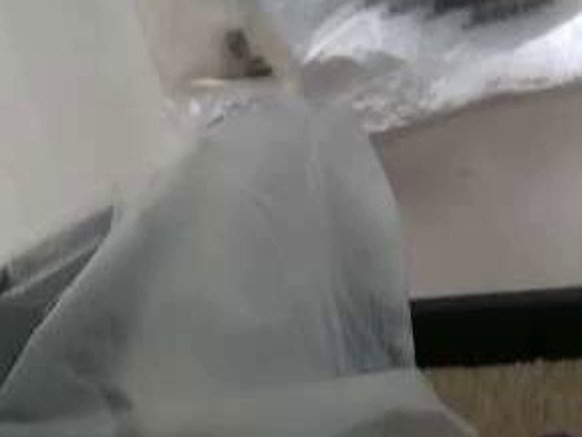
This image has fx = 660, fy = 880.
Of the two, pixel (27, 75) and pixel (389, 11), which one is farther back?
Pixel (27, 75).
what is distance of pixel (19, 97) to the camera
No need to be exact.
59 centimeters.
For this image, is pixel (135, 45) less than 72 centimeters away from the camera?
Yes.
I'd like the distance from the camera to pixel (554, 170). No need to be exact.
44 centimeters.
